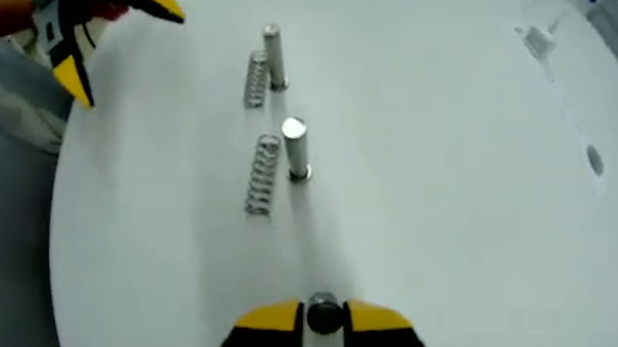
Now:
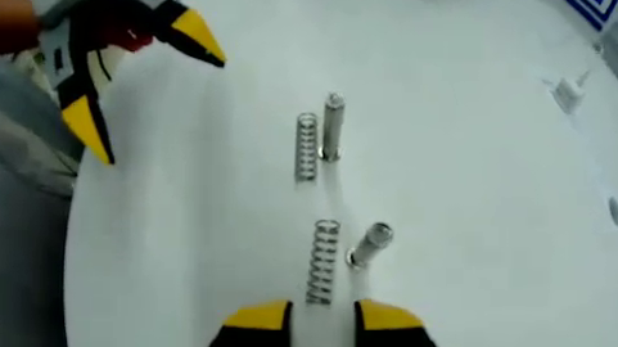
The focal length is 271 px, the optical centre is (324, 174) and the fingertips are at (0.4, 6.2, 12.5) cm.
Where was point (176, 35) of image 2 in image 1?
[145, 1]
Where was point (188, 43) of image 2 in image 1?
[154, 6]
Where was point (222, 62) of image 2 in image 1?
[182, 19]
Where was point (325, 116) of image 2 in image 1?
[267, 46]
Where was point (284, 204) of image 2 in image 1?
[239, 138]
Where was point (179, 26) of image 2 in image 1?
out of view
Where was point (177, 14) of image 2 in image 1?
out of view
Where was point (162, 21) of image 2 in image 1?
out of view
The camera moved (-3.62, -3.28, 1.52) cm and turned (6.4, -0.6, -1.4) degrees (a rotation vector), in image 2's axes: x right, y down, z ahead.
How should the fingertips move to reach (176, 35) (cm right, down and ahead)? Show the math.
In image 1: (145, 1)
Lens distortion: too large to triangulate
Depth by eye: about 13.8 cm
Right of the camera: about -9.5 cm
Down from the camera: about -9.0 cm
From the fingertips = (right, down, depth) - fingertips = (-9.5, -9.0, 13.8) - (0.4, 6.2, 12.5) = (-9.9, -15.2, 1.3) cm
Between the fingers? no
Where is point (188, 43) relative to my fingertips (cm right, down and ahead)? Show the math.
In image 1: (154, 6)
Lens distortion: too large to triangulate
Depth by eye: about 14.1 cm
Right of the camera: about -8.6 cm
Down from the camera: about -8.3 cm
From the fingertips = (right, down, depth) - fingertips = (-8.6, -8.3, 14.1) - (0.4, 6.2, 12.5) = (-9.0, -14.5, 1.6) cm
Between the fingers? no
